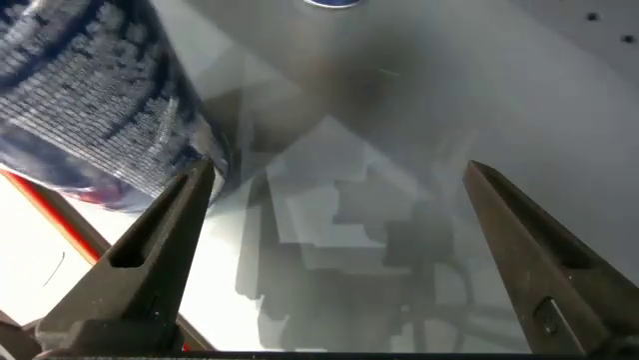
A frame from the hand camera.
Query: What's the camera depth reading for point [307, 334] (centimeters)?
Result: 16.5 cm
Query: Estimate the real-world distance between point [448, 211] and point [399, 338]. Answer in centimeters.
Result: 7.8 cm
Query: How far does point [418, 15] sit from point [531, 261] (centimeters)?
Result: 21.8 cm
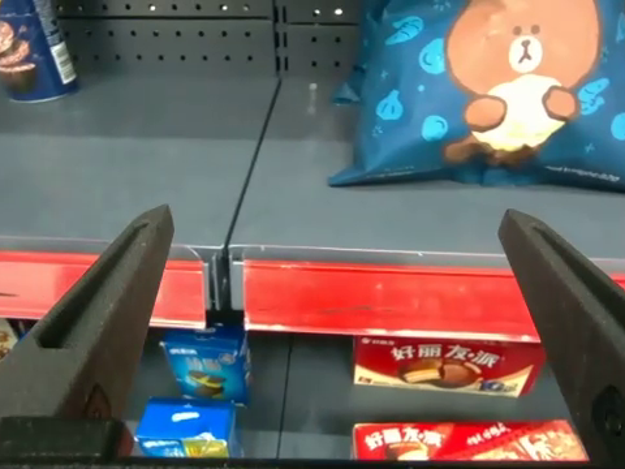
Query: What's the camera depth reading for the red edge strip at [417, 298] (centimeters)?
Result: 24.0 cm
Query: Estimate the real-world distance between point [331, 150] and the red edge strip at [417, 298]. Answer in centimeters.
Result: 14.8 cm
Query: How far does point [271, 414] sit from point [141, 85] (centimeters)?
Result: 46.1 cm
